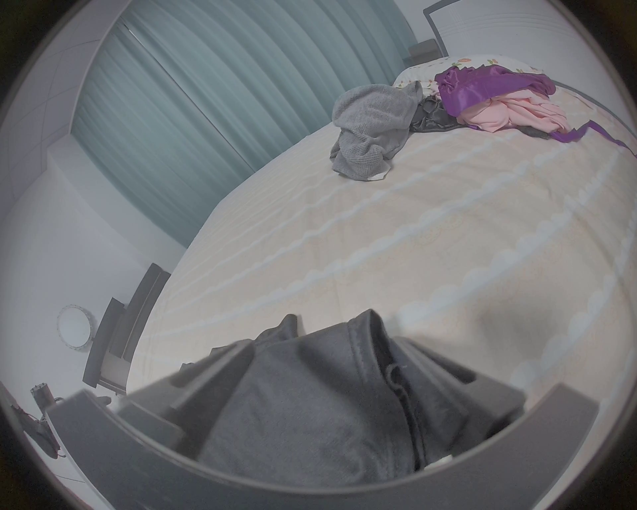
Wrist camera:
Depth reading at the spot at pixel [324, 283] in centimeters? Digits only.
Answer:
18.1
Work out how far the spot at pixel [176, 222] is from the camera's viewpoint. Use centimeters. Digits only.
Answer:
177.1
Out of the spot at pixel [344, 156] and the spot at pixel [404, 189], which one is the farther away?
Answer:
spot at pixel [344, 156]
